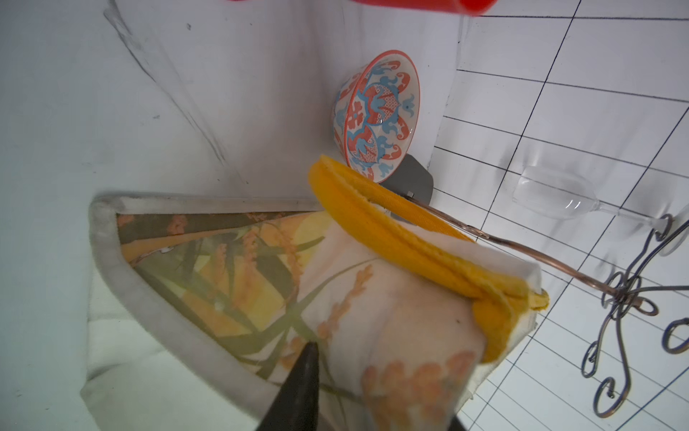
the corner bowl seen at (375, 112) z-depth: 28.0 cm
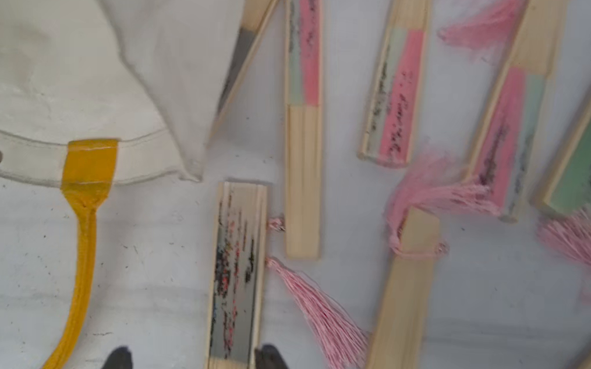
the folding fans seen at (234, 279) z-depth: 26.2 cm
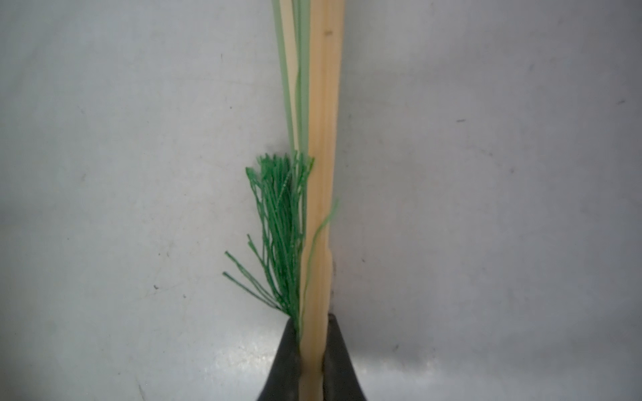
the spot at (554, 58) z-depth: 7.7 cm
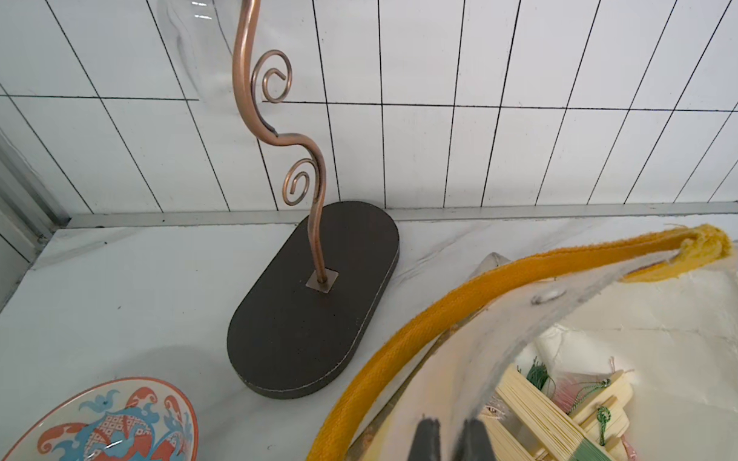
the spot at (329, 193) z-depth: 50.9 cm
